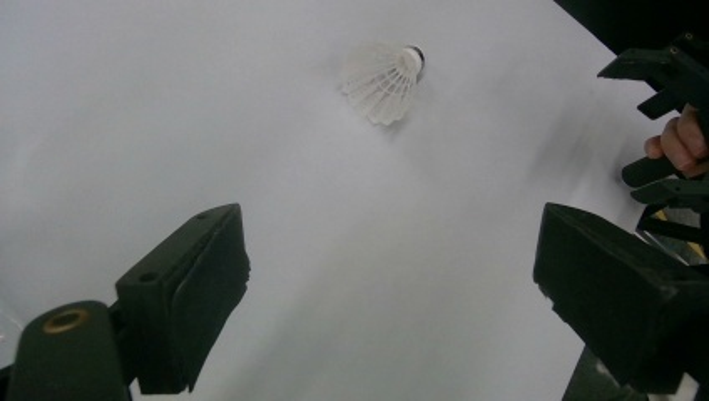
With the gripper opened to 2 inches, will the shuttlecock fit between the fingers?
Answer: no
